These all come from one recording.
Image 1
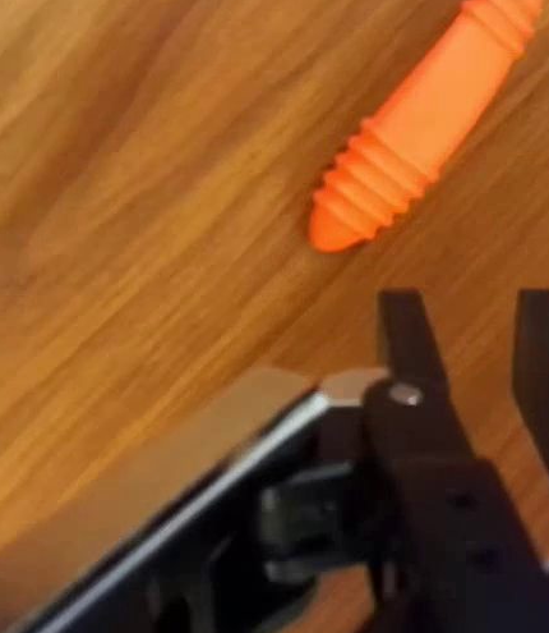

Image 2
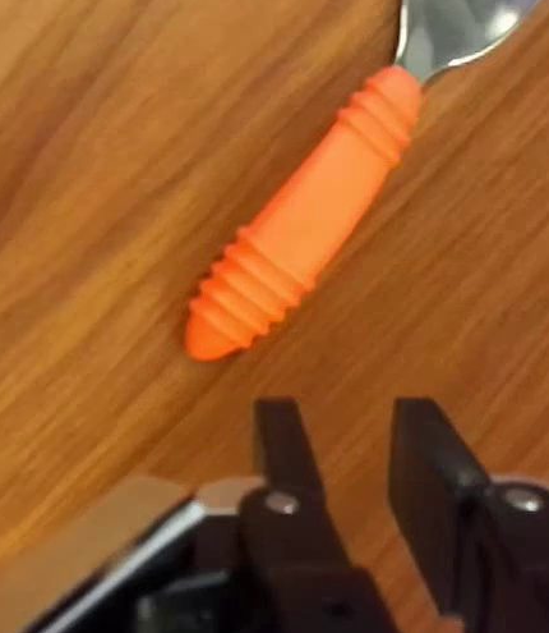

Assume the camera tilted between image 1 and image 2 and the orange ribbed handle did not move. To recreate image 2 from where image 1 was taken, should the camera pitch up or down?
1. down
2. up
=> 2
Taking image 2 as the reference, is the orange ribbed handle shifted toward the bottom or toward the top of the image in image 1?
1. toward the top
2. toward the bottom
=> 1
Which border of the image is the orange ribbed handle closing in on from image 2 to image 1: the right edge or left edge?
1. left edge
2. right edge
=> 2
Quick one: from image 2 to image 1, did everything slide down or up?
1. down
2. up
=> 2
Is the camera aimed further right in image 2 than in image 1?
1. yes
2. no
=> 1
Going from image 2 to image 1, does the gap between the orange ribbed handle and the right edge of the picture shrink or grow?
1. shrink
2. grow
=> 1
